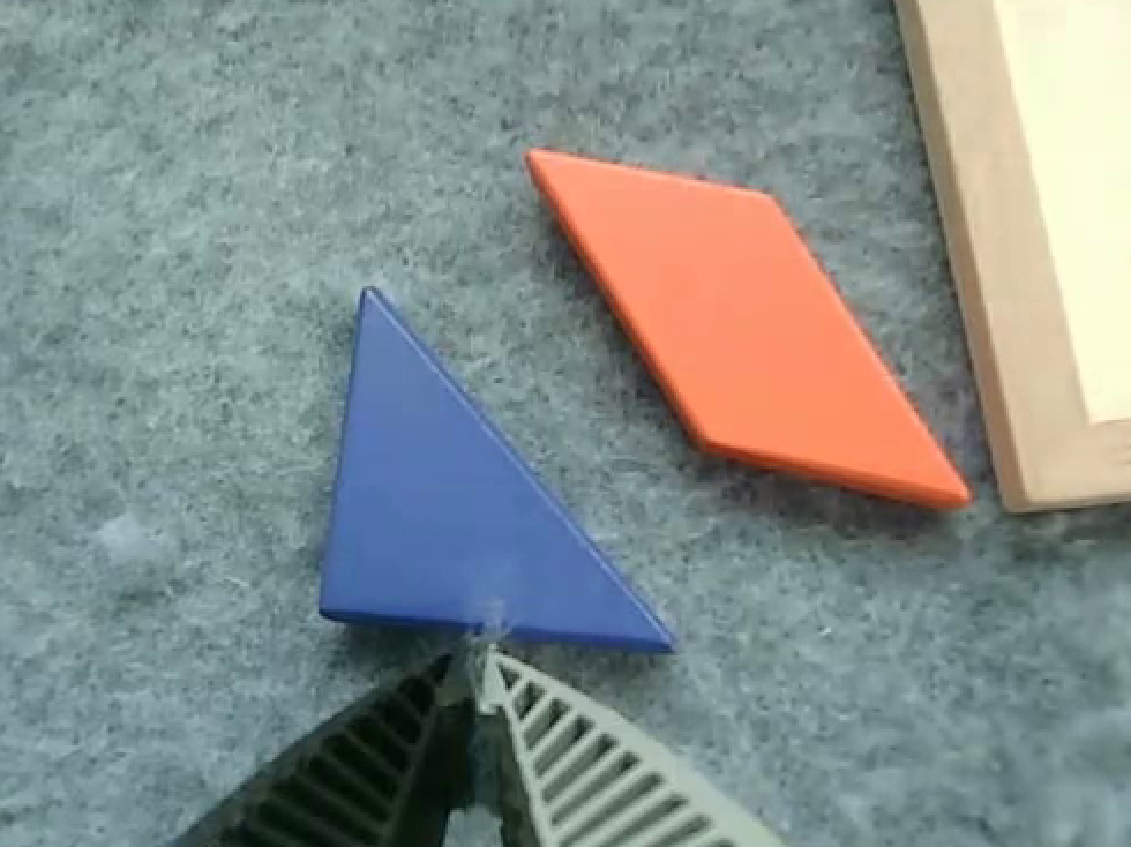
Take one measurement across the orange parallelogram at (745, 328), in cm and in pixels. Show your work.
Real size ≈ 2.5 cm
Endpoints: (660, 386), (825, 275)
Size in the image = √((825 − 660)² + (386 − 275)²) = 199 px
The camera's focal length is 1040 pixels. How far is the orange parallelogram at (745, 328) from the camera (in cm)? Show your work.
Depth = focal length × real size ÷ size in the image = 1040 × 2.5 ÷ 199 = 13.1 cm
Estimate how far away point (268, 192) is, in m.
0.155
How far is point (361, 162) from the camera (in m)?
0.154
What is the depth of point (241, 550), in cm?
14.6
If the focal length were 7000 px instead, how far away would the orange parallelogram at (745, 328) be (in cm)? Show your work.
Depth = focal length × real size ÷ size in the image = 7000 × 2.5 ÷ 199 = 87.9 cm
